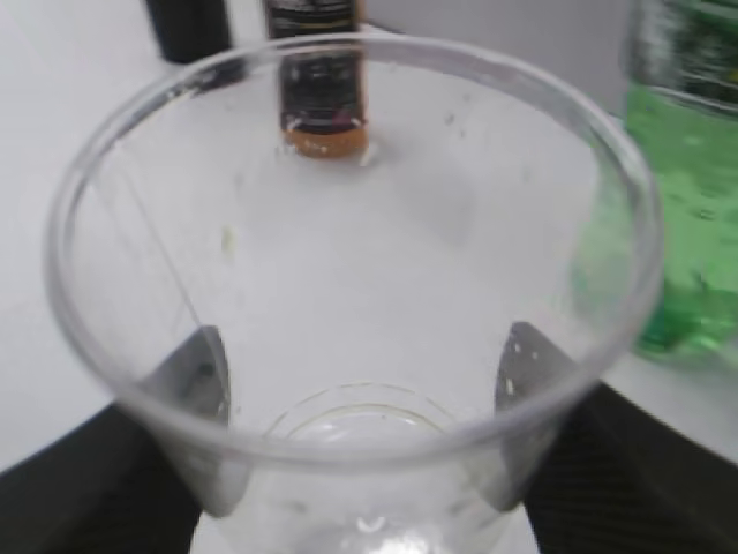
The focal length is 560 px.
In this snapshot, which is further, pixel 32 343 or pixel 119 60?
pixel 119 60

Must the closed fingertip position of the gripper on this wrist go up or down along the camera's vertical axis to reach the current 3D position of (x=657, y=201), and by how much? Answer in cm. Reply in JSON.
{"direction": "up", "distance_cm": 4.4}

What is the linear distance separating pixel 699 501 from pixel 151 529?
0.07 m

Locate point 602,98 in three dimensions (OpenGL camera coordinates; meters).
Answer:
(0.151, 0.103, -0.373)

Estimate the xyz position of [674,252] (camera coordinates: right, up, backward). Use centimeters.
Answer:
(10.3, 0.1, -19.4)

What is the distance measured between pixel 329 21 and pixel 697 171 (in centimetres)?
17.0

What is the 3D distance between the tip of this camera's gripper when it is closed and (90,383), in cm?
12.5

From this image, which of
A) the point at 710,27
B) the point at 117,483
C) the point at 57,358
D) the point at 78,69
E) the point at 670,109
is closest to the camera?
the point at 117,483

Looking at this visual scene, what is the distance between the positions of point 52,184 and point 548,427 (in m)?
0.28

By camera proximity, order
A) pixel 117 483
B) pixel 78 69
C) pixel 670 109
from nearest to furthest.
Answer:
pixel 117 483 < pixel 670 109 < pixel 78 69

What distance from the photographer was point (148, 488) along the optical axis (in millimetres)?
76

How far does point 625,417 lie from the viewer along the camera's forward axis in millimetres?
85

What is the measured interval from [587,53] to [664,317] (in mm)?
227

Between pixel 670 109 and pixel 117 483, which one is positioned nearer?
pixel 117 483

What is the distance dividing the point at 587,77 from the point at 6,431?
36.6cm

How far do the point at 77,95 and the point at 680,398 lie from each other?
0.38m

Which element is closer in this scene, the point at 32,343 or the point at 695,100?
the point at 695,100

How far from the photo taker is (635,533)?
69mm

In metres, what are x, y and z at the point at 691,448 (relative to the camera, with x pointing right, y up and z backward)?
(0.043, -0.026, -0.077)

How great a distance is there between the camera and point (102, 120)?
346 millimetres

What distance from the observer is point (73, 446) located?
7.6 cm

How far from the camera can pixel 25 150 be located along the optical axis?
318mm

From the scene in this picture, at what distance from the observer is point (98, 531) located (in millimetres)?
61

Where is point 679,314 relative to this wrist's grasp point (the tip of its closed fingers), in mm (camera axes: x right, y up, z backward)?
(109, 5, -79)

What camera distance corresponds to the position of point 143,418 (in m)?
0.08

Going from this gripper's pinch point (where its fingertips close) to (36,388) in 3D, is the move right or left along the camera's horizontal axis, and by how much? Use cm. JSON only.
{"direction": "left", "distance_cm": 11.4}

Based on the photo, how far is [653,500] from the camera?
6.5cm
